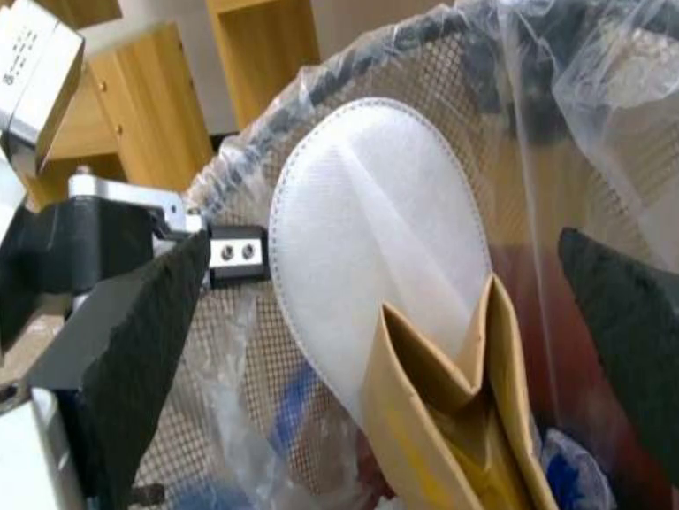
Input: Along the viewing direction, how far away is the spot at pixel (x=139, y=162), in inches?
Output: 32.4
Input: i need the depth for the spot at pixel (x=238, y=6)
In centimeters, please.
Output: 73.5
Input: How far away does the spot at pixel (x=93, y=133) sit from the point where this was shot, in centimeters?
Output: 80.3
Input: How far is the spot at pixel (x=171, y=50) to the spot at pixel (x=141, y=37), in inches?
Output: 2.9
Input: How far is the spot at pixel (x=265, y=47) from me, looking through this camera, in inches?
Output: 34.4
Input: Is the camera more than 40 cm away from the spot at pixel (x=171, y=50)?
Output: Yep
